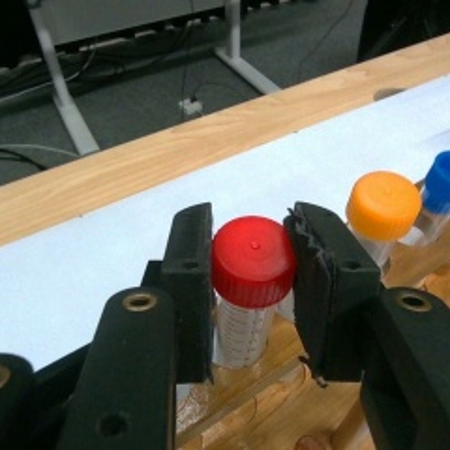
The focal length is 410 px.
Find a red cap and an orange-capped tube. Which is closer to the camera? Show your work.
Red cap: pixel (254, 265), depth ≈ 8.3 cm
Orange-capped tube: pixel (383, 207), depth ≈ 12.3 cm
Depths: 8.3 < 12.3
Answer: red cap
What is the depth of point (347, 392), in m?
0.193
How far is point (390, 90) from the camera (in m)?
0.453
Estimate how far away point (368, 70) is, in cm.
48.7
